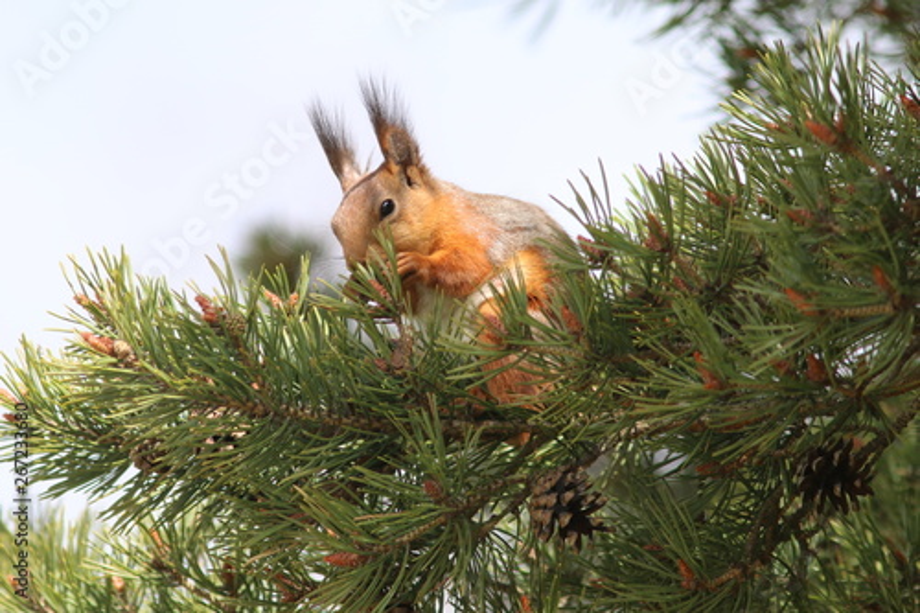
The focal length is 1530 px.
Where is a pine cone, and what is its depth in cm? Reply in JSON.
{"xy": [565, 507], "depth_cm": 81.0}
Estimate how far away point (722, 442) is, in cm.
87.0
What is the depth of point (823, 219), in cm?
72.7
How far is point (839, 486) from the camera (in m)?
0.86
